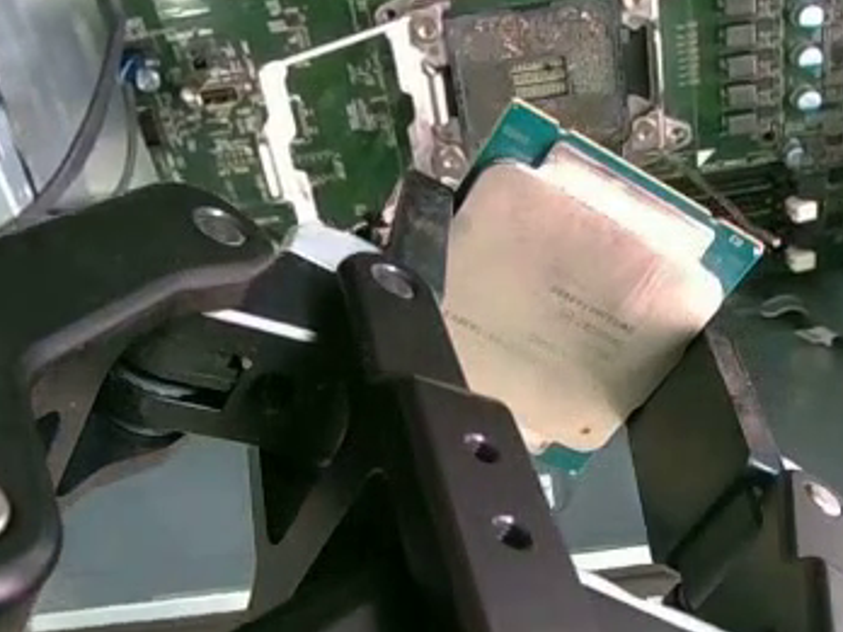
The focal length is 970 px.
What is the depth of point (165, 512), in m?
0.306
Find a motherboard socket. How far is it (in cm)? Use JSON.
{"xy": [541, 61], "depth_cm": 32.9}
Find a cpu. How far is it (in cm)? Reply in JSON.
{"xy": [577, 299], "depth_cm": 14.5}
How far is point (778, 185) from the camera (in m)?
0.352
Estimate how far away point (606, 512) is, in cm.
27.5
